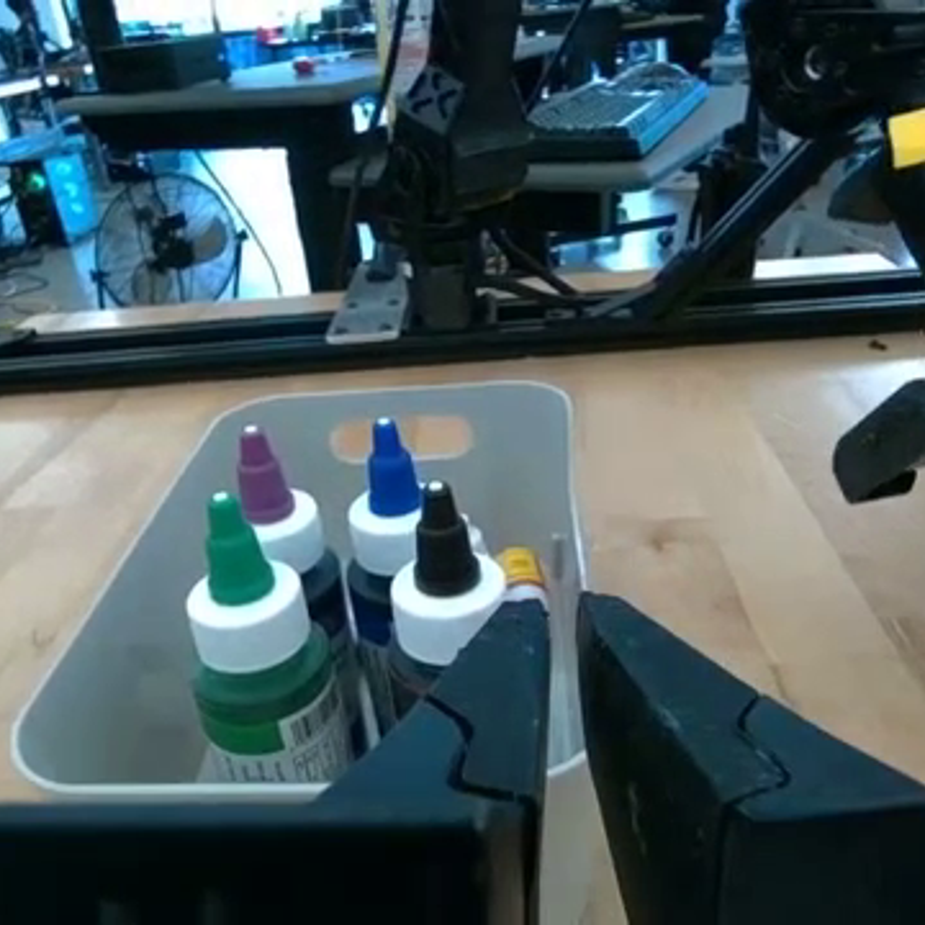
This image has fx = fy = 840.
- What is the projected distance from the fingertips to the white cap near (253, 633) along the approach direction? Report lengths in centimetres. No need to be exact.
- The white cap near (253, 633) is 7 cm ahead.
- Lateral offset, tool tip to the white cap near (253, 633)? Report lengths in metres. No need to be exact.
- Roughly 0.06 m to the left.
